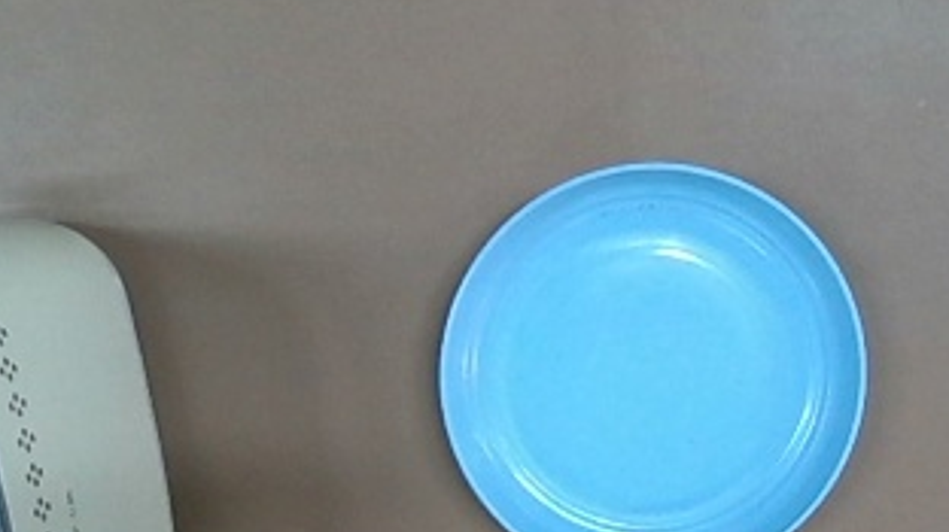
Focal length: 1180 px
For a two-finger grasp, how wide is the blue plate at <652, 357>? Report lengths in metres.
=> approx. 0.199 metres
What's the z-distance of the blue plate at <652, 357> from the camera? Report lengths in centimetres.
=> approx. 56.2 centimetres
